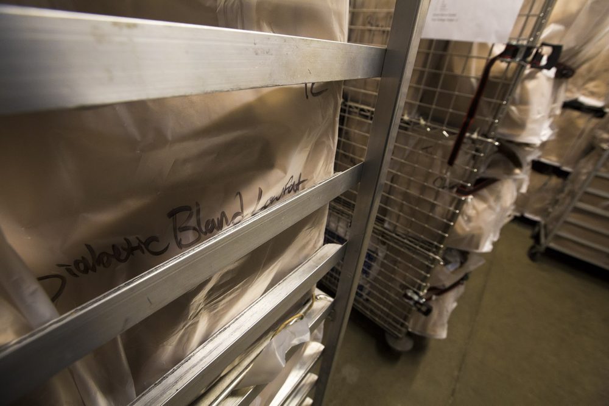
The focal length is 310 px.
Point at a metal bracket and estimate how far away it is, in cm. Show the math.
Pixel: (532, 55)
Endpoints: (501, 53), (559, 56)
Size in the image = √((559 − 501)² + (56 − 53)²) = 58 px
Real size ≈ 15.0 cm
Distance from the camera = focal length × real size / size in the image = 310 × 15.0 / 58 = 80.2 cm
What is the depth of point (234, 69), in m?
0.328
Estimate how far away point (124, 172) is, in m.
0.375
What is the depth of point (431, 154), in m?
1.028
